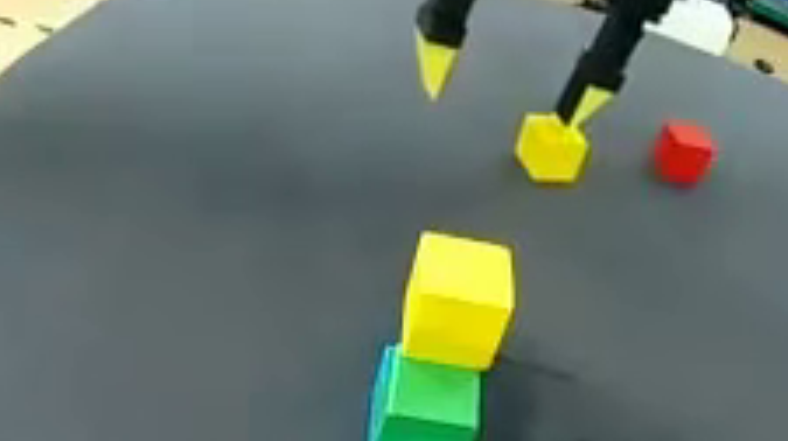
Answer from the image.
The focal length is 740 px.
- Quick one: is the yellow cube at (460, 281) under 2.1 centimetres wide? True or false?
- False
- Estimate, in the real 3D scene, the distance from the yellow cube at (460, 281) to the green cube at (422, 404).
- 4.0 centimetres
